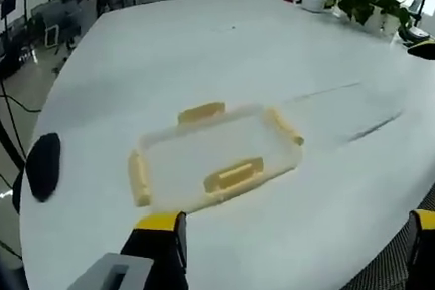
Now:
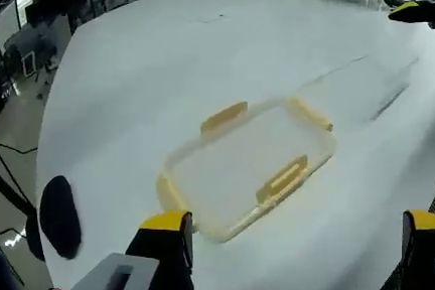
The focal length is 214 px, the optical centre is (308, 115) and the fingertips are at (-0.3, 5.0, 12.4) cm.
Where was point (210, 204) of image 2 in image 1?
[168, 184]
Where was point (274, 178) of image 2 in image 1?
[223, 171]
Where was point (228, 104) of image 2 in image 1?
[206, 101]
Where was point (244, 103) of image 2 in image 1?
[221, 103]
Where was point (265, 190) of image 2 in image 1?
[213, 181]
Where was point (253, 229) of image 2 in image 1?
[199, 215]
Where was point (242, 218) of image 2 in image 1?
[189, 203]
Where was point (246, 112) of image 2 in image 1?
[222, 113]
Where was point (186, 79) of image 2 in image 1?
[183, 76]
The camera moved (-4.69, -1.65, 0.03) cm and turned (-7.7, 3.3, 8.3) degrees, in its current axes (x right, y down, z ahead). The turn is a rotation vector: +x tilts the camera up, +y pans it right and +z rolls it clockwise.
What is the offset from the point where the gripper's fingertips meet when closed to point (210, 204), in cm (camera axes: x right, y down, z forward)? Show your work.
Match in image 1: (168, 184)
Lens distortion: too large to triangulate
Depth ≈ 16.8 cm
Right of the camera ≈ -8.9 cm
Down from the camera ≈ 8.1 cm
From the fingertips = (right, down, depth) - fingertips = (-8.9, 8.1, 16.8) - (-0.3, 5.0, 12.4) = (-8.6, 3.1, 4.4) cm
Between the fingers? no
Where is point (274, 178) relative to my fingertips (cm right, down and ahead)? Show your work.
Match in image 1: (223, 171)
Lens distortion: too large to triangulate
Depth ≈ 17.1 cm
Right of the camera ≈ -2.8 cm
Down from the camera ≈ 5.3 cm
From the fingertips = (right, down, depth) - fingertips = (-2.8, 5.3, 17.1) - (-0.3, 5.0, 12.4) = (-2.5, 0.3, 4.7) cm
Between the fingers? no
